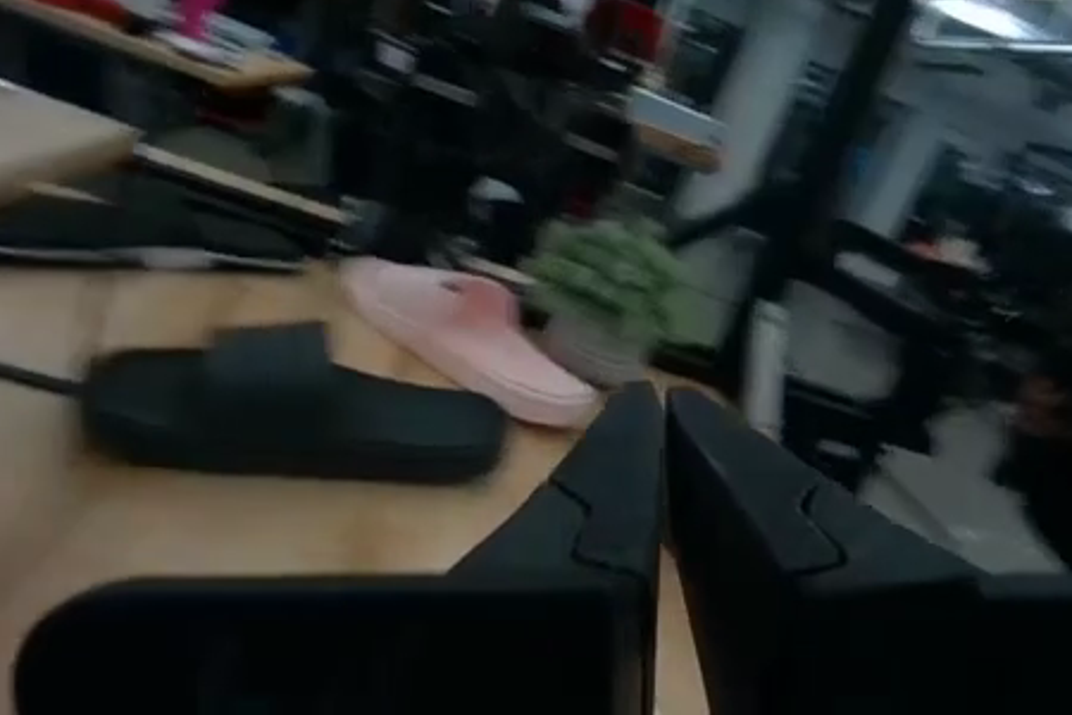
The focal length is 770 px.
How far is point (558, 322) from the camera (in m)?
0.705
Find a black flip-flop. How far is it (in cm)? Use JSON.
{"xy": [248, 406], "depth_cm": 39.4}
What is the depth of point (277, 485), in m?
0.405
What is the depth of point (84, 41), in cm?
224.9
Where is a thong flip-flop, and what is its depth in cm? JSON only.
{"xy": [439, 311], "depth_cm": 63.4}
